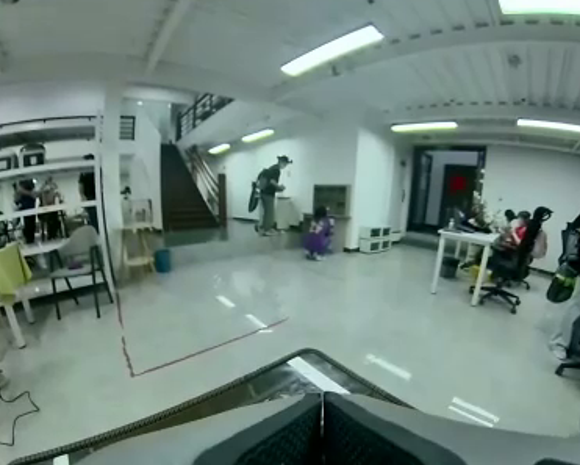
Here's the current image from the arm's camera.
[INFO] distance between the surface at 138,254 and the surface at 526,262: 4.54 m
[INFO] estimated 3D distance, the surface at 466,162 to the surface at 537,320: 4.80 m
[INFO] nearer of the surface at 486,240 and the surface at 416,216: the surface at 486,240
[INFO] camera proximity the surface at 526,262 vs the surface at 371,367: the surface at 371,367
[INFO] farther object (the surface at 466,162 | the surface at 537,320): the surface at 466,162
[INFO] sensor-to-surface at 138,254 distance: 2.80 m
[INFO] real distance the surface at 371,367 to the surface at 486,240: 1.84 m
